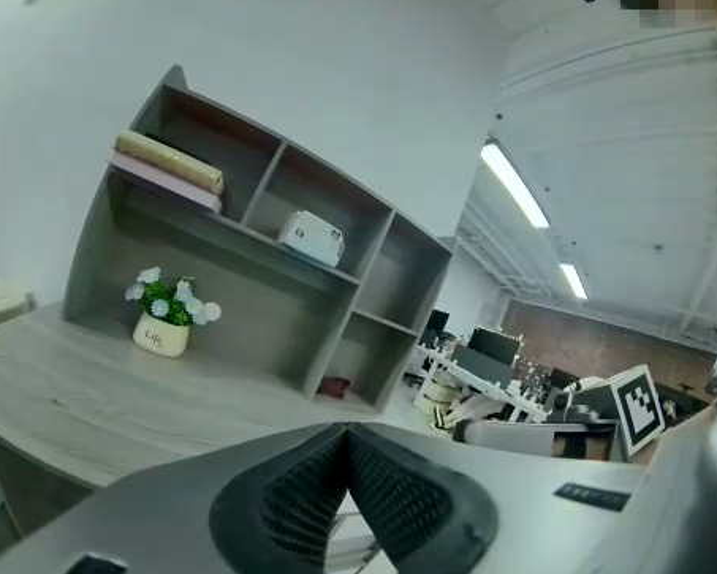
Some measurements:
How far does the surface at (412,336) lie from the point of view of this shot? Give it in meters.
0.738 meters.
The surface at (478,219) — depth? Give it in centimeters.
Around 340.9 centimeters.
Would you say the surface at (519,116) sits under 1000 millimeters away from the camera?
no
